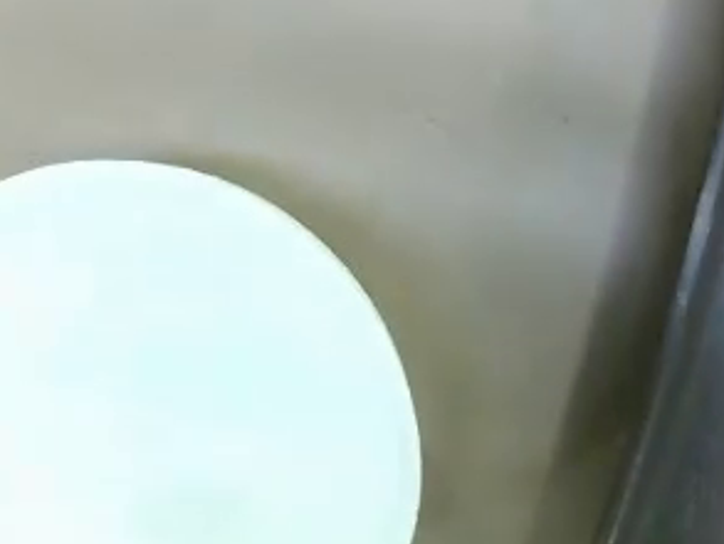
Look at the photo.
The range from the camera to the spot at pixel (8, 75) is 19.5cm.
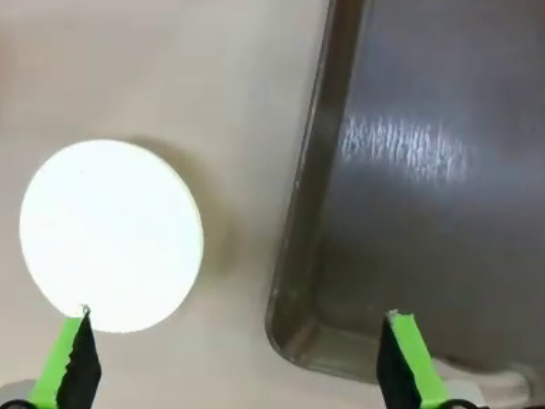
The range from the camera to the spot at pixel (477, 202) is 29.8cm.
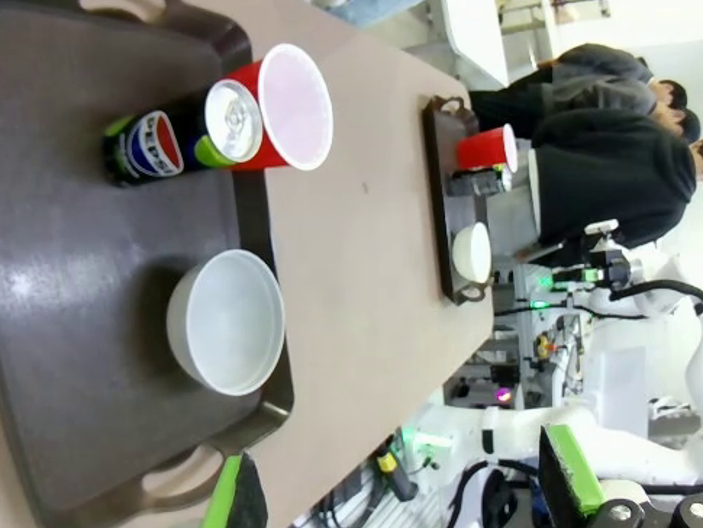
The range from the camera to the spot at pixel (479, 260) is 101.3cm.
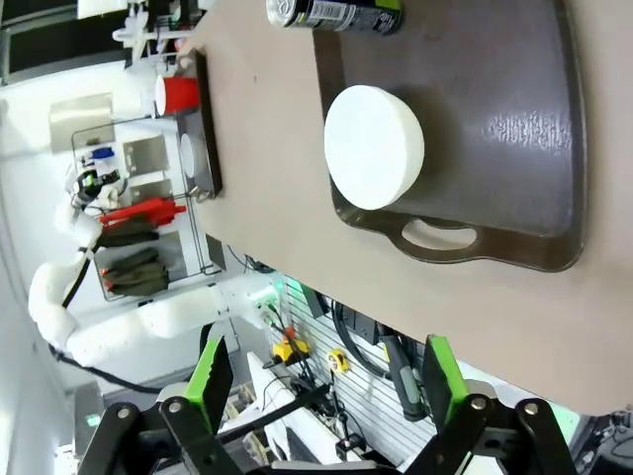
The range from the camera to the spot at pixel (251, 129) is 62.6cm.
